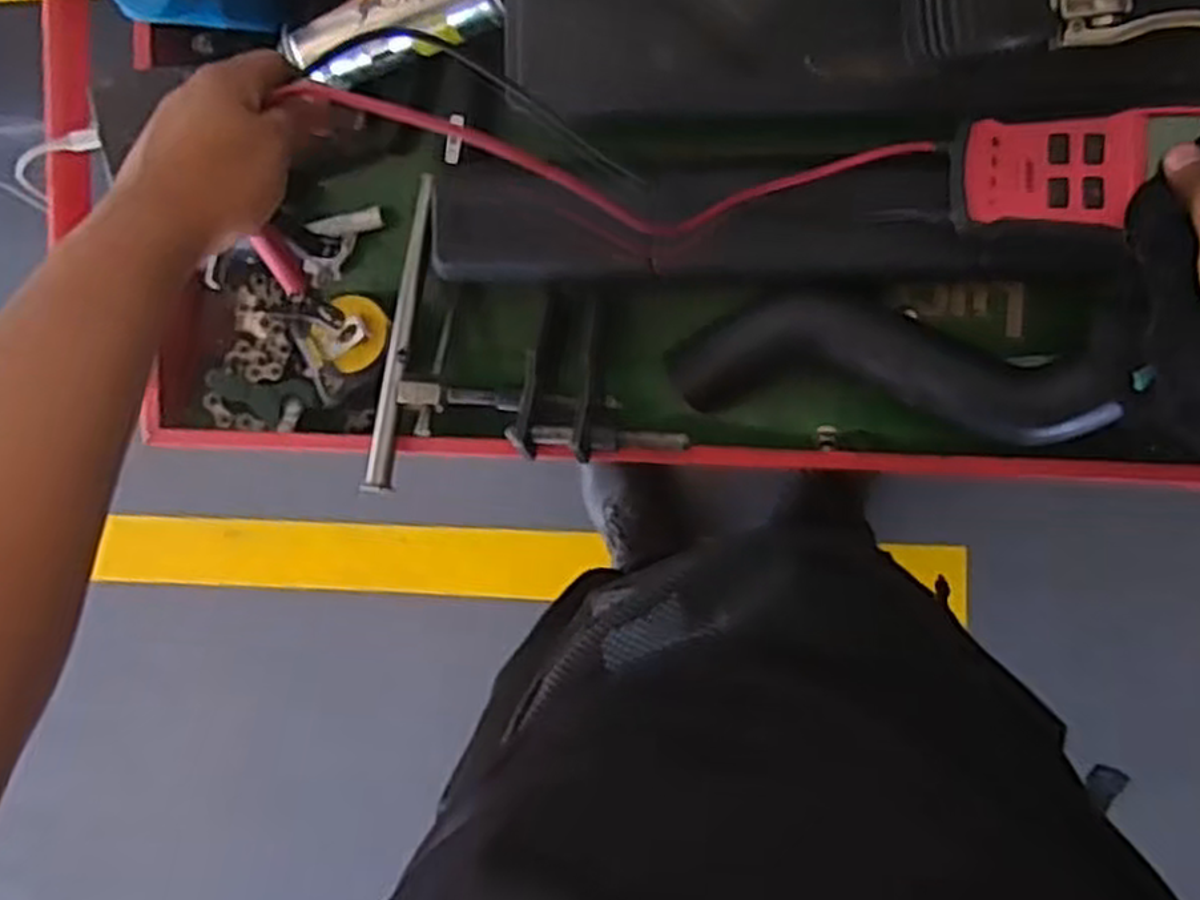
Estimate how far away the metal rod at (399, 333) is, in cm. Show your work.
Endpoints: (429, 173), (375, 491)
Physical size ≈ 21.1 cm
Size in pixels = √((429 − 375)² + (491 − 173)²) = 323 px
Focal length ≈ 970 px
Distance = focal length × physical size / size in pixels = 970 × 21.1 / 323 = 63.4 cm
